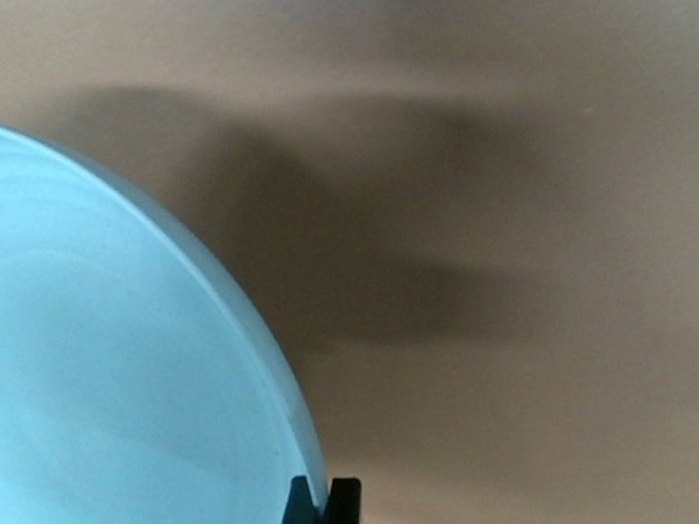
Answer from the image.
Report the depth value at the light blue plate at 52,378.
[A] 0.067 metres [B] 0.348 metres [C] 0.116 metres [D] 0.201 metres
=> [D] 0.201 metres
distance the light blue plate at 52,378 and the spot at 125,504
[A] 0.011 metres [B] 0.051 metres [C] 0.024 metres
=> [B] 0.051 metres
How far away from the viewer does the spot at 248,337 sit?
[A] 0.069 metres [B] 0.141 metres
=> [B] 0.141 metres
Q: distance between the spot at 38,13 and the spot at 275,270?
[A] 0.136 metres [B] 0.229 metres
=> [A] 0.136 metres
